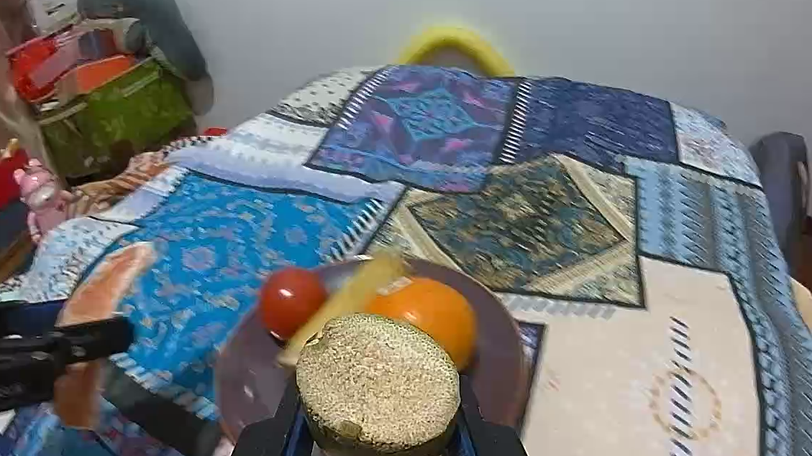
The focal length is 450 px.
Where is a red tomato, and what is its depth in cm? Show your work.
Position in the image: (293, 293)
Opposite edges: (263, 323), (314, 273)
Span in pixels = √((314 − 263)² + (323 − 273)²) = 71 px
Real span ≈ 4.8 cm
Distance = focal length × real span / span in pixels = 450 × 4.8 / 71 = 30.4 cm
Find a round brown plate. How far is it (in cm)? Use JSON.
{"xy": [249, 377], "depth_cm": 28.1}
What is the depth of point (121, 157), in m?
1.035
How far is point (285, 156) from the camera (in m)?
0.500
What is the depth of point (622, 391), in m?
0.242
